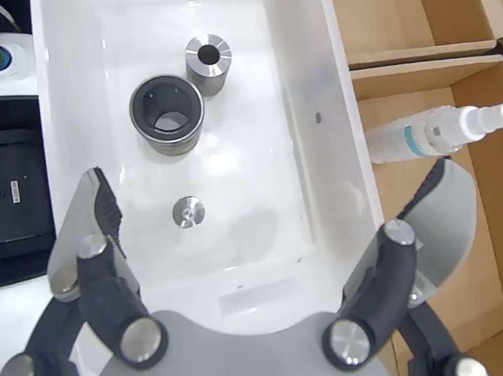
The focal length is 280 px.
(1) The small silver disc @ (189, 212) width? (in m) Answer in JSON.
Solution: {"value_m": 0.030}
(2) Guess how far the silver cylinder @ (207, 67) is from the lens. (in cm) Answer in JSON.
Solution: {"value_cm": 22.6}
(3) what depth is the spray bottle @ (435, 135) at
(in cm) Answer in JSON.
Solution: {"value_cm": 20.8}
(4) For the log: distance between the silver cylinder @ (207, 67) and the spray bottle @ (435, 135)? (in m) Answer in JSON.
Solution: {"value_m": 0.188}
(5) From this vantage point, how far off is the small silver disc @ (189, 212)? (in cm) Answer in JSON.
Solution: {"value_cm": 25.7}
